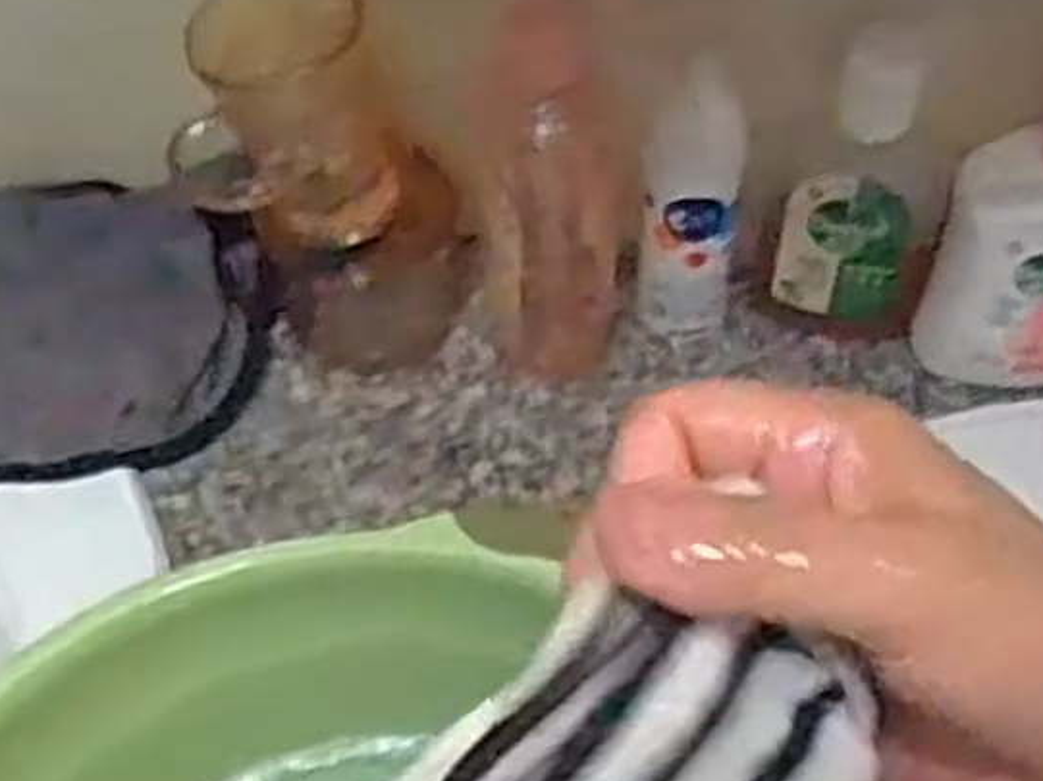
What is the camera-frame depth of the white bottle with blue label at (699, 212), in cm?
69.5
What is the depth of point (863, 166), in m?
0.673
